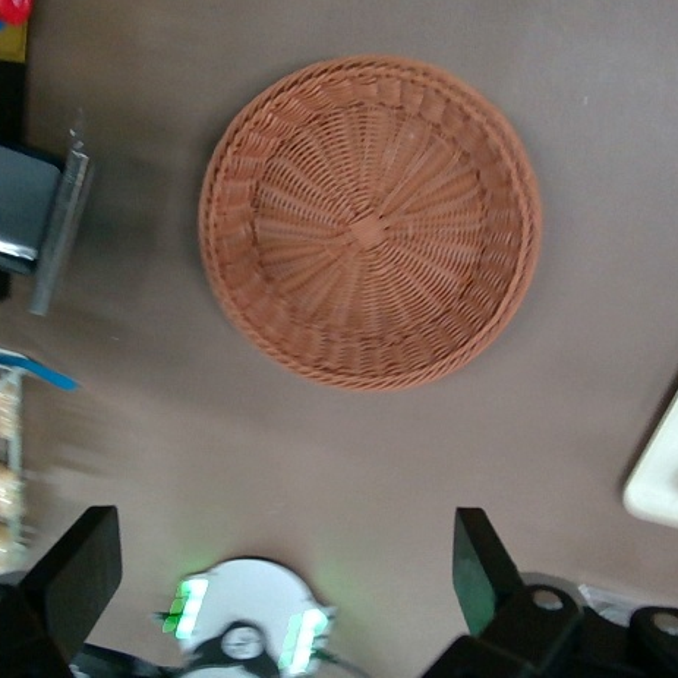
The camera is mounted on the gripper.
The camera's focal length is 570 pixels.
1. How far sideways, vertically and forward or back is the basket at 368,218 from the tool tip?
Right by 4.6 cm, then up by 9.7 cm, then forward by 37.7 cm.
